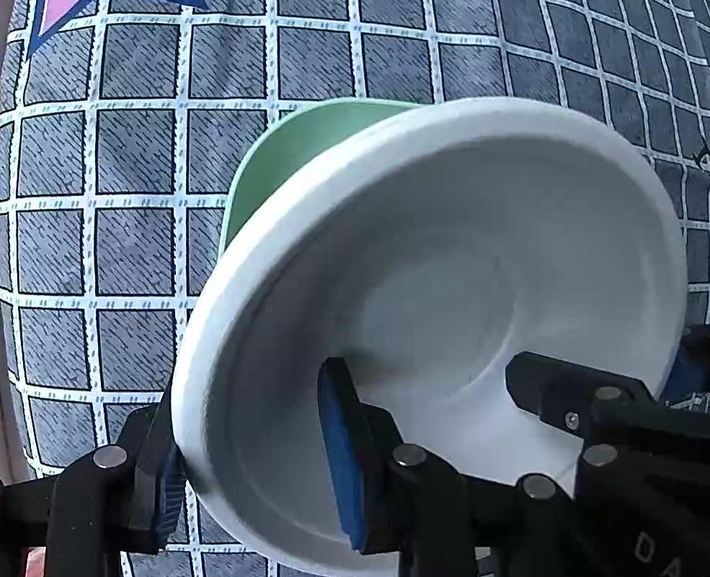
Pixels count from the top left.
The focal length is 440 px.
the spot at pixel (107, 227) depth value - 6.5 inches.
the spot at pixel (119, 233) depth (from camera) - 6.6 inches.
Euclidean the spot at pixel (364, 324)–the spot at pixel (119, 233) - 4.4 inches.
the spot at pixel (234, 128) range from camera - 6.9 inches.
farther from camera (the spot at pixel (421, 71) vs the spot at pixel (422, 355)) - The spot at pixel (421, 71).
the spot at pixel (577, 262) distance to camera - 5.1 inches.
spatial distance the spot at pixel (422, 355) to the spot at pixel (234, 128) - 4.8 inches.
